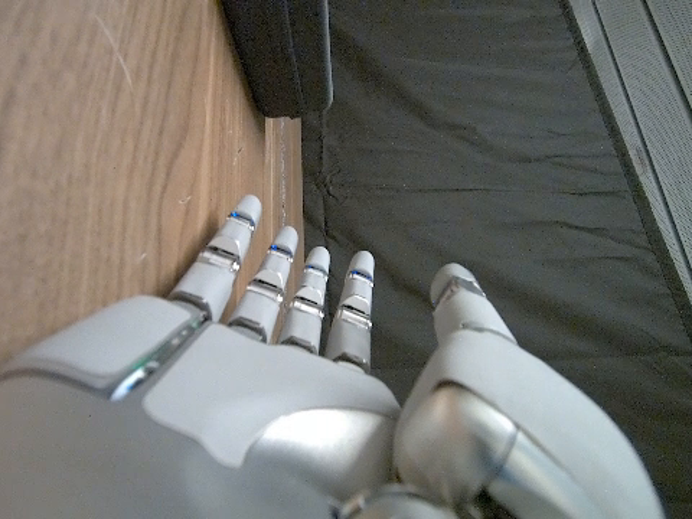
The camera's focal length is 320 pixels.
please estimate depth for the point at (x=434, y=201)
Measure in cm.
In camera coordinates, the point at (x=434, y=201) has a depth of 74.3 cm.
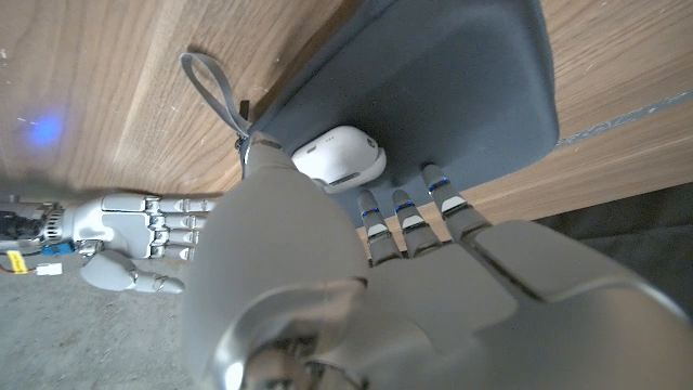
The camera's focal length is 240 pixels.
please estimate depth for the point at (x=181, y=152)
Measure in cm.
In camera coordinates, the point at (x=181, y=152) has a depth of 25.3 cm.
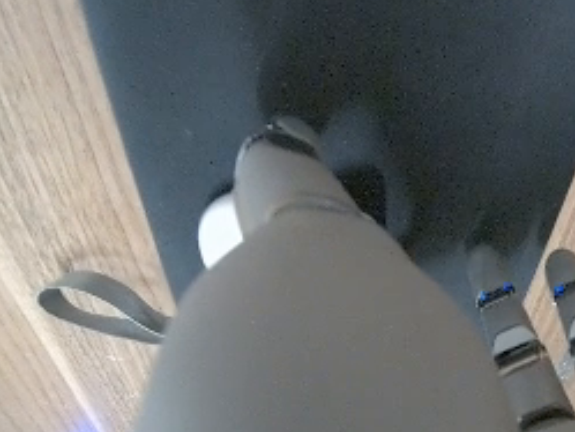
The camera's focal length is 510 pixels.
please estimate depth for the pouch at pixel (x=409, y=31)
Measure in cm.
In camera coordinates, the pouch at pixel (x=409, y=31) has a depth of 13.8 cm.
